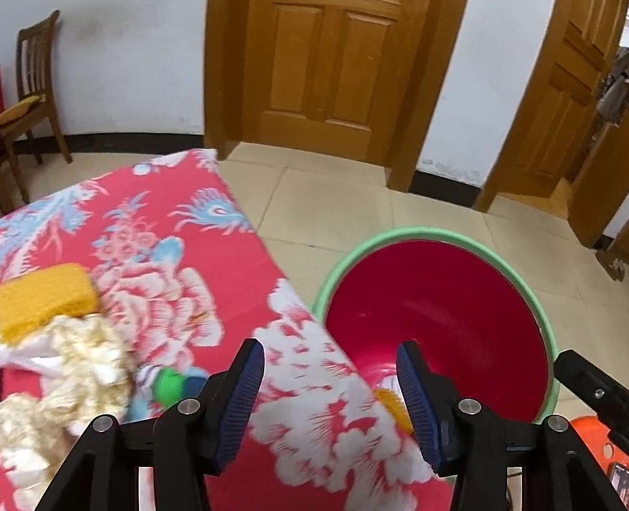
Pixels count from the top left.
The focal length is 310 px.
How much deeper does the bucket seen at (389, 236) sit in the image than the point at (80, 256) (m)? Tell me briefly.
Estimated 0.088 metres.
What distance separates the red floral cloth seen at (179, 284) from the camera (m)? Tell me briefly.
That's 0.216 metres.
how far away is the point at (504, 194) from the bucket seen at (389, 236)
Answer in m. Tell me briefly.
1.690 metres
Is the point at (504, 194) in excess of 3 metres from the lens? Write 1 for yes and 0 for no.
0
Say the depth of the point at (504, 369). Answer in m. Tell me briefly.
I'd say 0.292 metres.
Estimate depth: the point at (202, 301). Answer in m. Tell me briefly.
I'd estimate 0.208 metres.
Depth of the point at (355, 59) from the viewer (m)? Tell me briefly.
I'd say 1.179 metres.
